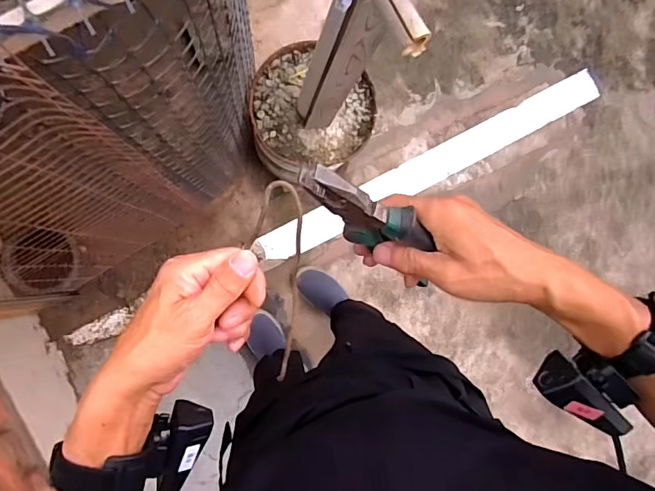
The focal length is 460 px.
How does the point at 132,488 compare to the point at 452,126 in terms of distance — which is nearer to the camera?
the point at 132,488

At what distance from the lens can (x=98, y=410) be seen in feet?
0.931

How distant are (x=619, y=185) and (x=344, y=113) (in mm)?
997

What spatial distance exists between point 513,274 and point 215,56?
0.487 meters

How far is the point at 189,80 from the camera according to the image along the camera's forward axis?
58.4cm

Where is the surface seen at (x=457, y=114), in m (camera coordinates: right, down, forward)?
(0.408, -0.413, 1.456)

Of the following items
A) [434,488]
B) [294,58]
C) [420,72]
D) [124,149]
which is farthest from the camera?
[420,72]

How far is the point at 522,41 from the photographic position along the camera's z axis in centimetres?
148.2

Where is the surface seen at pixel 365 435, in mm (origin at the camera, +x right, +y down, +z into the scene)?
(29, 147, 353)

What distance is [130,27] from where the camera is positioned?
0.416 metres

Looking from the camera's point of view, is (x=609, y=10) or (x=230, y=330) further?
(x=609, y=10)

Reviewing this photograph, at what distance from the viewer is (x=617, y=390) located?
31.5 centimetres

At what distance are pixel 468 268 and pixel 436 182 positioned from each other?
115.6 cm

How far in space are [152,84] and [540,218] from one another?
1287 mm

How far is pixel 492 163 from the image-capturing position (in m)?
1.454

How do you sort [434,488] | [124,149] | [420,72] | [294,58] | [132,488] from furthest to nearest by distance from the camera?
[420,72] > [294,58] > [124,149] > [132,488] > [434,488]

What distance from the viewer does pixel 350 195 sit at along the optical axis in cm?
30.3

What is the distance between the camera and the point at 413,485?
0.283 meters

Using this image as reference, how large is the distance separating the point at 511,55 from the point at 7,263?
1.600m

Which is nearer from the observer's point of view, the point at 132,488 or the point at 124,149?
the point at 132,488

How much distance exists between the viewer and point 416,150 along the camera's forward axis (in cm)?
142.7

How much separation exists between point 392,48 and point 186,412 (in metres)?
1.274

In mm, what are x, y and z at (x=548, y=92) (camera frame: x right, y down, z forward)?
(698, -483, 1474)
